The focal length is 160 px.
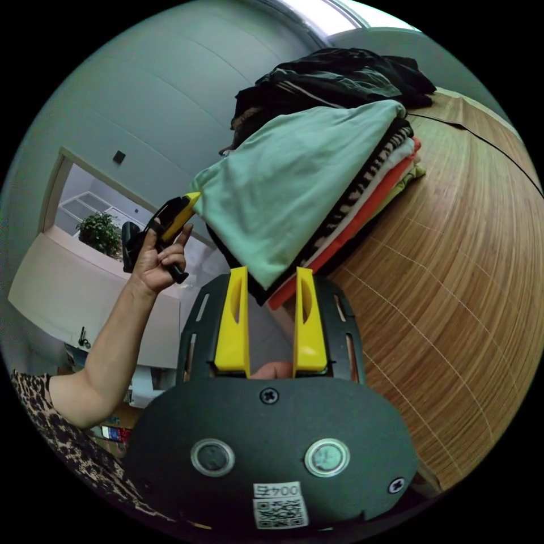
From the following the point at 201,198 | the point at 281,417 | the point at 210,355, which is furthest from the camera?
the point at 201,198

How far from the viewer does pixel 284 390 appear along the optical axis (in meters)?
0.05

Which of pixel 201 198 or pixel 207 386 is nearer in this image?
pixel 207 386

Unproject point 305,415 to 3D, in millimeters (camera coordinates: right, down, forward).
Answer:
(10, 45, 39)

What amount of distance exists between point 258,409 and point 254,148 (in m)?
0.31

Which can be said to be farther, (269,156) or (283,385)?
(269,156)

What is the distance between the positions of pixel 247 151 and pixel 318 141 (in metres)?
0.13

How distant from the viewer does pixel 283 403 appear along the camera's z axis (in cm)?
4.2

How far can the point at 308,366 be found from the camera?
60mm

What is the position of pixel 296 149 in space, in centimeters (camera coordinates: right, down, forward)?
(3.2, -16.8, 17.0)

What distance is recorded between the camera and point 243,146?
0.731 feet

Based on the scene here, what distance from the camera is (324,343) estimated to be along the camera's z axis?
0.07 m

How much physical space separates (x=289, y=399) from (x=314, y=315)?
0.04 m

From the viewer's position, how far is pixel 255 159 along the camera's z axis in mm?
205

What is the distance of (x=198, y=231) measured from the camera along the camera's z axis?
159.4 cm

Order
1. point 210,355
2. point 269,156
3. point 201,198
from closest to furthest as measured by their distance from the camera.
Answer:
point 210,355
point 269,156
point 201,198

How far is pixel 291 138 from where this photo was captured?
182 mm

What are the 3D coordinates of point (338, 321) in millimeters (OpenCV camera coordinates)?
(34, 23, 76)

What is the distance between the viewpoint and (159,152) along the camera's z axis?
945 millimetres

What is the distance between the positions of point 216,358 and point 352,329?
67 millimetres

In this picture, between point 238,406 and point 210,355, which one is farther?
point 210,355

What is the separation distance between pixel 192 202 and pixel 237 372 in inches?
11.15

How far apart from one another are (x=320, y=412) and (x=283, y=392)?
0.047 feet
